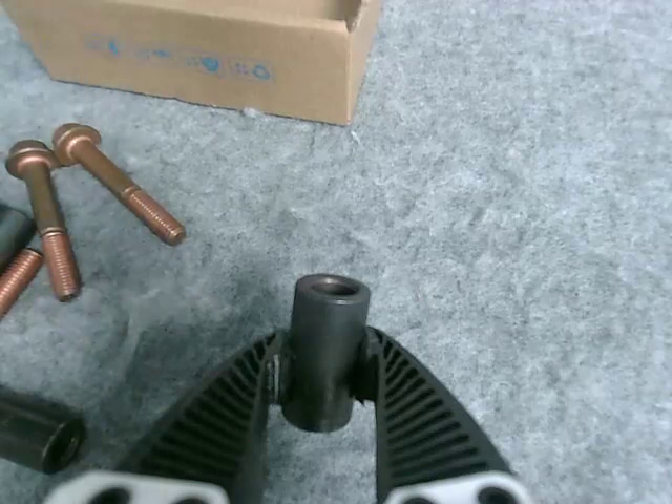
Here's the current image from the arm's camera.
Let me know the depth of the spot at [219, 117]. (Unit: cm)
approx. 22.4 cm

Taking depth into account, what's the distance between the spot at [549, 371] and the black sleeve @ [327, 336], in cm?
approx. 9.4 cm

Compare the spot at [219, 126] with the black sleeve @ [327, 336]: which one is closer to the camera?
the black sleeve @ [327, 336]

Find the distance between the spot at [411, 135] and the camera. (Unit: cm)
approx. 21.8 cm

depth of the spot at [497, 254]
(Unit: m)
approx. 0.188 m

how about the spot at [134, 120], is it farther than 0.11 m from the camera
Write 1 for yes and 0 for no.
1

